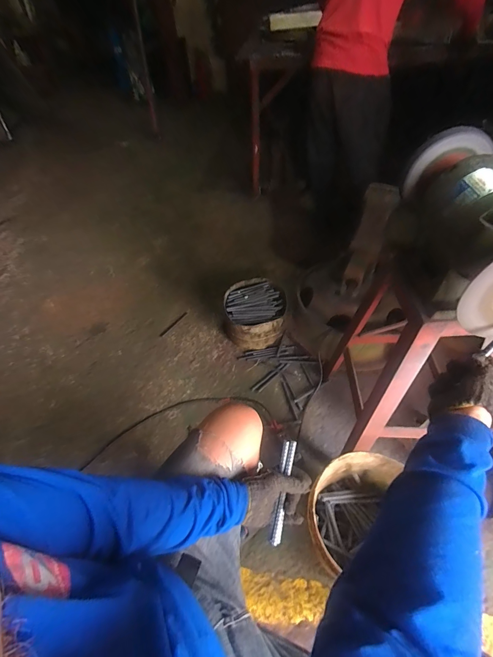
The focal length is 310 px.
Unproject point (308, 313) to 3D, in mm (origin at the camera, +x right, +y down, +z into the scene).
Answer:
(269, -63, 1344)

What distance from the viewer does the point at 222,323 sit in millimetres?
1519

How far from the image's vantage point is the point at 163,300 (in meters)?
1.729

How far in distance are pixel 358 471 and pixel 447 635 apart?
67.0 cm

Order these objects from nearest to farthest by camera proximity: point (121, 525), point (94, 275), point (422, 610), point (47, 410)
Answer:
point (422, 610) < point (121, 525) < point (47, 410) < point (94, 275)

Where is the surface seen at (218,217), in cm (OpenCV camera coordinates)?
(-20.9, -82.3, 229.8)

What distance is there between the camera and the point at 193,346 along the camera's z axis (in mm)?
1449

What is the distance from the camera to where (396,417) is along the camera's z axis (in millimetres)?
816

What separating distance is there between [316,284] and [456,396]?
1002 mm

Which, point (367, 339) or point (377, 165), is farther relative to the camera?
point (377, 165)

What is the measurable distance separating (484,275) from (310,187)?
6.953 feet

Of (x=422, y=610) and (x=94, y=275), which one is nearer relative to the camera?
(x=422, y=610)

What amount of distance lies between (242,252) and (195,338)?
0.799 m

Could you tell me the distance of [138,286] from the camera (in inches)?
73.77

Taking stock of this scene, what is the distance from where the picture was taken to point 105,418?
127.0 cm

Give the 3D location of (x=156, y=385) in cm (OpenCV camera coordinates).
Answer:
(-38.8, 24.6, 133.9)

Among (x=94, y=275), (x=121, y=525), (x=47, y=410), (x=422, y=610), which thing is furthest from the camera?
(x=94, y=275)

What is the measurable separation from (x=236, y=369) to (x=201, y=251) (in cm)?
98.8

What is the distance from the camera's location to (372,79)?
160.0 cm

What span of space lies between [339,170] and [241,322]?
1488mm

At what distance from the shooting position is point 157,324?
5.122 feet

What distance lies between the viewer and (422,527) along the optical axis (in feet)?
0.998

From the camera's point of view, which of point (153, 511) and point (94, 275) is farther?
point (94, 275)
